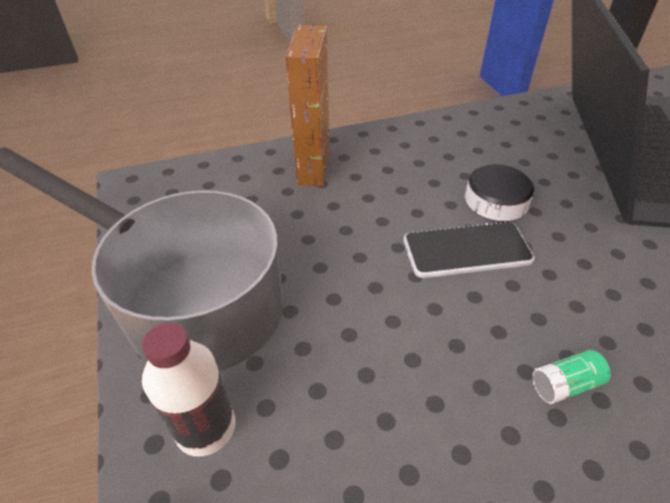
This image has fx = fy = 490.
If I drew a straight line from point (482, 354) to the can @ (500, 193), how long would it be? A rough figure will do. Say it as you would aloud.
Two hundred twenty-six millimetres
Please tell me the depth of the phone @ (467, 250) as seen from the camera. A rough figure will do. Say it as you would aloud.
Five hundred eighty millimetres
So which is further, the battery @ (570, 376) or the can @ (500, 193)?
The can
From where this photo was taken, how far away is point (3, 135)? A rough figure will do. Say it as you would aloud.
Two thousand three hundred two millimetres
